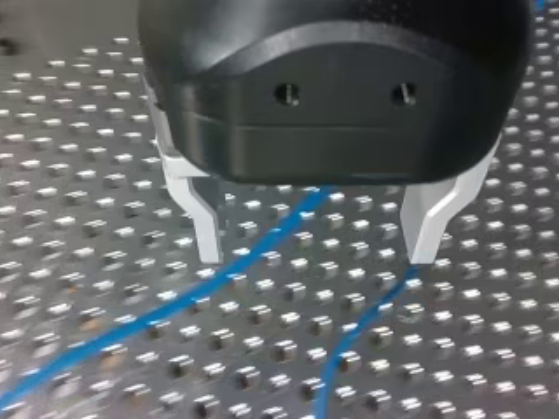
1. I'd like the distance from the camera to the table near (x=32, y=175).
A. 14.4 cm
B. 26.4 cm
B
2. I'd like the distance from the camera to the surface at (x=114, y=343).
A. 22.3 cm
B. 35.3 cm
A
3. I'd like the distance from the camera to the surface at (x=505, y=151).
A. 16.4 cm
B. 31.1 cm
B
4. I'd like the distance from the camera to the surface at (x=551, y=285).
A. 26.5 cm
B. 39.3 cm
A
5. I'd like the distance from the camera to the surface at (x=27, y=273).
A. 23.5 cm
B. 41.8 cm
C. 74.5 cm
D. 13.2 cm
A
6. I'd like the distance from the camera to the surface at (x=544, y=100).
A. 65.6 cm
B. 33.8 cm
B
